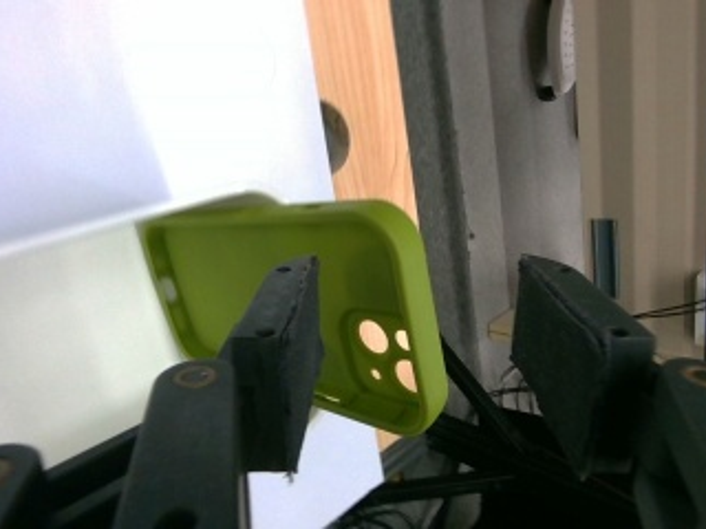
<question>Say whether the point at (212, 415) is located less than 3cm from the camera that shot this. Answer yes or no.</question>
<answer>No</answer>
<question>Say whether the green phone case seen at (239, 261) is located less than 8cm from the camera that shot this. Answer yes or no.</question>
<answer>No</answer>
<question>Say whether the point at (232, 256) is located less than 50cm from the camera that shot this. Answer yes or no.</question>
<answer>Yes</answer>
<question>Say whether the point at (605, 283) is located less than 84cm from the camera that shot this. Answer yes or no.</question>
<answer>No</answer>
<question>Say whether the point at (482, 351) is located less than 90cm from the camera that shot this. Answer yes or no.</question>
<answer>No</answer>
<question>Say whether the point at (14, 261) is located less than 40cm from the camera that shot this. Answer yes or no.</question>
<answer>Yes</answer>
